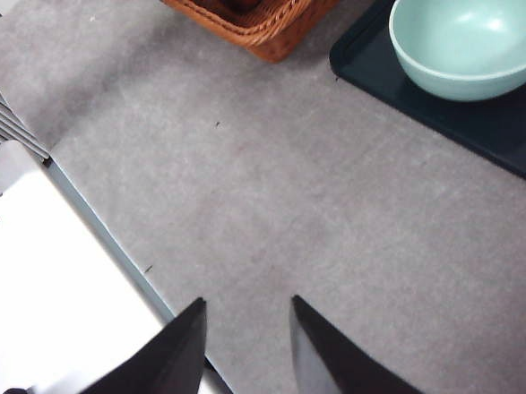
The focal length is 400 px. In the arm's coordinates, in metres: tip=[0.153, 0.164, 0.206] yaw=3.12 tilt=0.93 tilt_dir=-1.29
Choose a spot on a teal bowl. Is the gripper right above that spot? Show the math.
Teal bowl: pixel (461, 48)
Where the gripper would land: (346, 379)
Gap right in the image ≈ 0.127 m
Gap up in the image ≈ 0.256 m
Image right, in the arm's axes = (cos(yaw), sin(yaw)) = (cos(3.12), sin(3.12)) = (-1.000, 0.022)
Image up, in the arm's axes = (-sin(yaw), cos(yaw)) = (-0.022, -1.000)
Move = gap right × image right + gap up × image up = 0.127 × (-1.000, 0.022) + 0.256 × (-0.022, -1.000) = (-0.133, -0.253) m
Goal = tip + move = (0.153, 0.164) + (-0.133, -0.253) = (0.020, -0.089) m
Distance to move = √((-0.133)² + (-0.253)²) = 0.286 m
Lined up (within 0.02 m)? 0.286 ≥ 0.02, so no
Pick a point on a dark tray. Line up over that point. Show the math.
Dark tray: pixel (488, 127)
Where the gripper would land: (346, 379)
Gap right in the image ≈ 0.127 m
Gap up in the image ≈ 0.174 m
Image right, in the arm's axes = (cos(yaw), sin(yaw)) = (cos(3.12), sin(3.12)) = (-1.000, 0.022)
Image up, in the arm's axes = (-sin(yaw), cos(yaw)) = (-0.022, -1.000)
Move = gap right × image right + gap up × image up = 0.127 × (-1.000, 0.022) + 0.174 × (-0.022, -1.000) = (-0.131, -0.171) m
Goal = tip + move = (0.153, 0.164) + (-0.131, -0.171) = (0.022, -0.007) m
Distance to move = √((-0.131)² + (-0.171)²) = 0.215 m
Lined up already (within 0.02 m)? 0.215 ≥ 0.02, so no
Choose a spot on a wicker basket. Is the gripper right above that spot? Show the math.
Wicker basket: pixel (271, 29)
Where the gripper would land: (346, 379)
Gap right in the image ≈ -0.021 m
Gap up in the image ≈ 0.272 m
Image right, in the arm's axes = (cos(yaw), sin(yaw)) = (cos(3.12), sin(3.12)) = (-1.000, 0.022)
Image up, in the arm's axes = (-sin(yaw), cos(yaw)) = (-0.022, -1.000)
Move = gap right × image right + gap up × image up = -0.021 × (-1.000, 0.022) + 0.272 × (-0.022, -1.000) = (0.015, -0.272) m
Goal = tip + move = (0.153, 0.164) + (0.015, -0.272) = (0.168, -0.108) m
Distance to move = √(0.015² + (-0.272)²) = 0.272 m
Lined up (within 0.02 m)? 0.272 ≥ 0.02, so no
